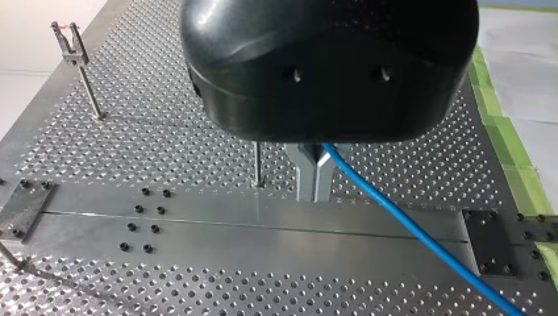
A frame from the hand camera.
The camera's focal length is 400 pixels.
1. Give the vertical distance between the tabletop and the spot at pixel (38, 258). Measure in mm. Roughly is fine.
0
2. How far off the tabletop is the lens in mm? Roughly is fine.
455
